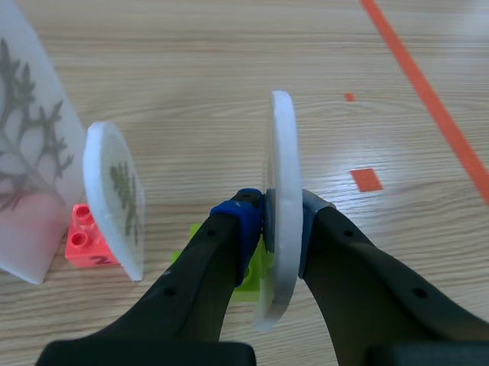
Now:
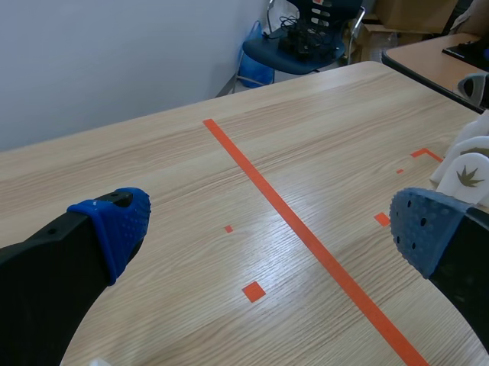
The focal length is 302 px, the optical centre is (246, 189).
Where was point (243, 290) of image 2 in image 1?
[351, 172]
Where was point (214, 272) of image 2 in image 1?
[316, 138]
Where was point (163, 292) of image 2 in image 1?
[243, 136]
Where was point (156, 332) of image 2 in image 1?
[220, 175]
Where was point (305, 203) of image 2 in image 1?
[465, 104]
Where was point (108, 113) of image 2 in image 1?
out of view
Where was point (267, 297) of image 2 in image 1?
[384, 194]
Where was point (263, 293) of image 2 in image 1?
[380, 188]
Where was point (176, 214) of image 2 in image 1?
[283, 59]
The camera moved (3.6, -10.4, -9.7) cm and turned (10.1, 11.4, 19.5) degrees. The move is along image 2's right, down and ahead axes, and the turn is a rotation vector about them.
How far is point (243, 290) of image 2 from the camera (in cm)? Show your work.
In image 1: (351, 172)
Lens distortion: small
Without the rotation = (351, 172) rotated by (-10.1, -11.4, -19.5) degrees = (286, 201)
Disparity in y = 201 - 290 = -89 px
Pixels from centre = 201 - 189 = 12 px
Depth = (focal length * move down - pixels from centre * move ahead) / disparity = (302 * (-10.4) - 12 * (-9.7)) / (-89) = (-3140.8 - (-116.4)) / (-89) = -3024.4 / (-89) = 34.0 cm
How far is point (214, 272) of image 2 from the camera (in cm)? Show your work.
In image 1: (316, 138)
Lens distortion: small
Without the rotation = (316, 138) rotated by (-10.1, -11.4, -19.5) degrees = (244, 182)
Disparity in y = 182 - 272 = -90 px
Pixels from centre = 182 - 189 = -7 px
Depth = (focal length * move down - pixels from centre * move ahead) / disparity = (302 * (-10.4) - (-7) * (-9.7)) / (-90) = (-3140.8 - 67.9) / (-90) = -3208.7 / (-90) = 35.7 cm
